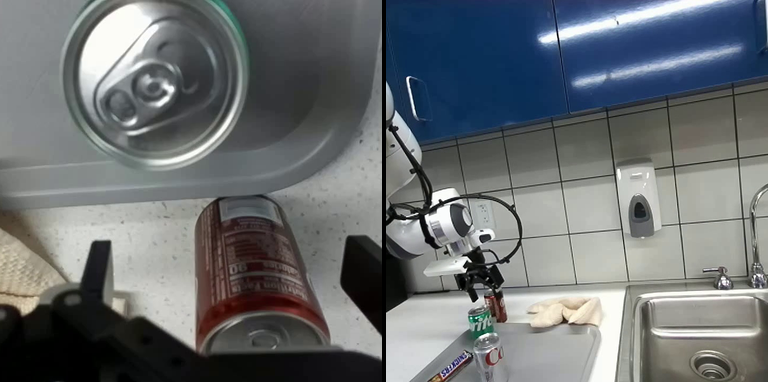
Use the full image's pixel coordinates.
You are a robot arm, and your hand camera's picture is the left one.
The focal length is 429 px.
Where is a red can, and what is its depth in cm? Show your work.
Position in the image: (251, 270)
Edges: (195, 276), (305, 271)
Size in pixels = √((305 − 195)² + (276 − 271)²) = 110 px
Real size ≈ 5.2 cm
Depth = focal length × real size / size in pixels = 429 × 5.2 / 110 = 20.3 cm
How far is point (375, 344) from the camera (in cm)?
30.7
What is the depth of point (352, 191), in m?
0.250
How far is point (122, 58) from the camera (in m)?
0.147
